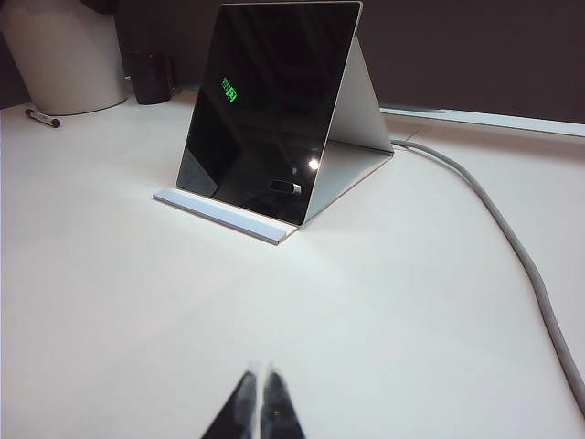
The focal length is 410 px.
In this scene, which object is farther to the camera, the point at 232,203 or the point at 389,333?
the point at 232,203

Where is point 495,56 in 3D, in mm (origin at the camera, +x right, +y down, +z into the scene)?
(288, -236, 608)

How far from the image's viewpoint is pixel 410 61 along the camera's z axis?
0.68 m

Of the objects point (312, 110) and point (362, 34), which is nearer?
point (312, 110)

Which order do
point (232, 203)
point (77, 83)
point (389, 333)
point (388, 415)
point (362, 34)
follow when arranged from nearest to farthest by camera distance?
point (388, 415) < point (389, 333) < point (232, 203) < point (362, 34) < point (77, 83)

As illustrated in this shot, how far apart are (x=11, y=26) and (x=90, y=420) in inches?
31.97

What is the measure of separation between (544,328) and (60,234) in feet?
1.51

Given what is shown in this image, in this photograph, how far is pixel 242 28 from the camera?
0.48 metres

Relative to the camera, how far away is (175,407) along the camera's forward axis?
258 mm

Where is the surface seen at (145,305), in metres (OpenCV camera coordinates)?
(-0.125, 0.071, 0.342)

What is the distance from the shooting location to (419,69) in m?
0.68

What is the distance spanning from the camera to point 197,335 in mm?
309

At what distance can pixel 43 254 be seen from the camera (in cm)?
41.5

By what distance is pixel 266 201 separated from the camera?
1.502 ft

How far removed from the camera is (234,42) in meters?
0.49

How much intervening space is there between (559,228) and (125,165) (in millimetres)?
553

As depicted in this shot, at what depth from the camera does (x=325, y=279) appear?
358mm

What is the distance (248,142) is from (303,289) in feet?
0.67

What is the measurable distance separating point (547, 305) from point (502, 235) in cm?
10.1

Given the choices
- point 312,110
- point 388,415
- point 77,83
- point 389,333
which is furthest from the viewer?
point 77,83

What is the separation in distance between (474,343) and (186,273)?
24.2 centimetres

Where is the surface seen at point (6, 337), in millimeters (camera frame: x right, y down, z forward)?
(-222, 91, 317)

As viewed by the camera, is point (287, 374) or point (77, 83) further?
point (77, 83)
